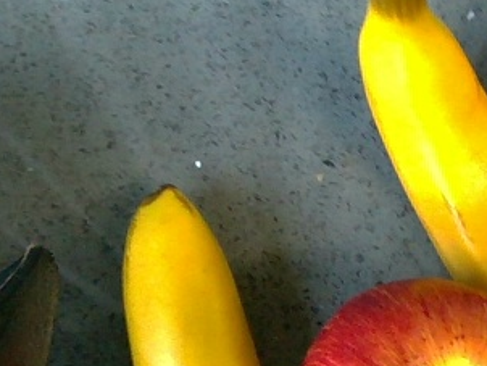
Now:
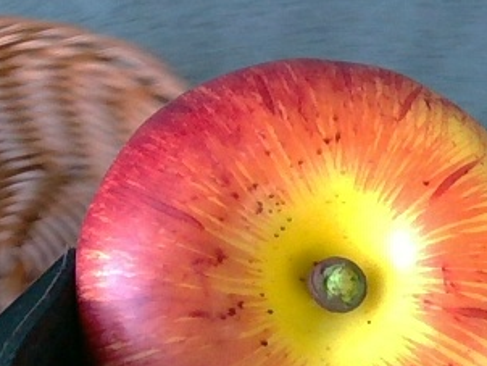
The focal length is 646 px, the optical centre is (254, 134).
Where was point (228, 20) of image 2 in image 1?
out of view
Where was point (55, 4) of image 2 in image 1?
out of view
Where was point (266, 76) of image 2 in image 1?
moved
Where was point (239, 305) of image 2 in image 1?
moved
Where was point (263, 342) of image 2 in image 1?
moved
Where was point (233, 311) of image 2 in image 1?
moved
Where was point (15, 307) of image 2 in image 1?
on the gripper
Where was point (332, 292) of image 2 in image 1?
moved
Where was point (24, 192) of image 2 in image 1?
out of view
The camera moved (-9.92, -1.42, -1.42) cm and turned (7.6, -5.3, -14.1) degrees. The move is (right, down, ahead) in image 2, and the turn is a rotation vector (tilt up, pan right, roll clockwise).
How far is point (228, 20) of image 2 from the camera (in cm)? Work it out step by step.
In image 1: out of view, so can't triangulate
Depth: about 34.6 cm
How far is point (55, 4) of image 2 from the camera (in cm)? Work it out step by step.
In image 1: out of view, so can't triangulate
Depth: about 35.7 cm
